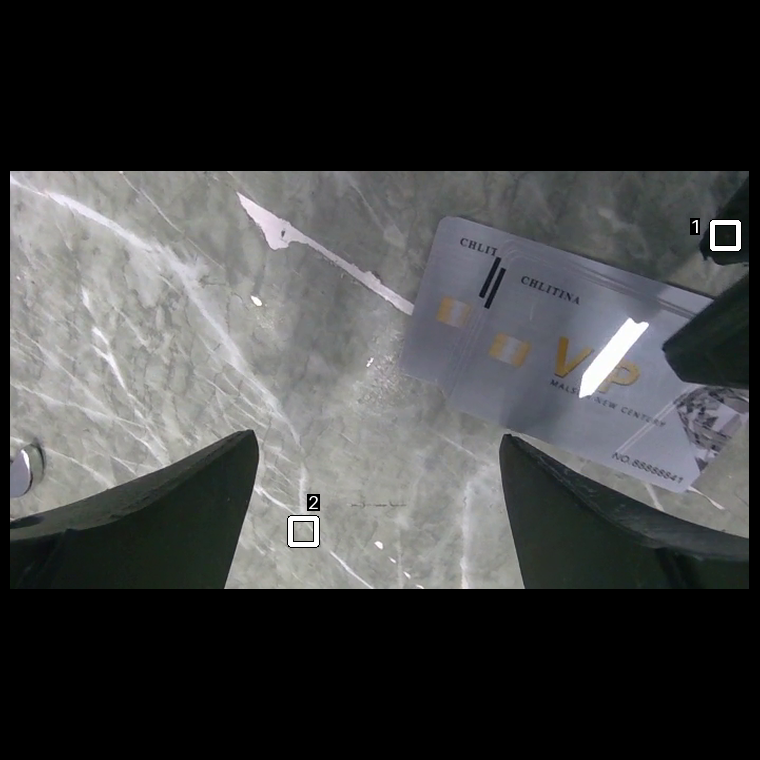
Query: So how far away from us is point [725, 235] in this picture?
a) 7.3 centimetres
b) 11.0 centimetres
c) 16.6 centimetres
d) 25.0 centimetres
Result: b)
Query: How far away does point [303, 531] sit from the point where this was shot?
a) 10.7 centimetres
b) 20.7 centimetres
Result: b)
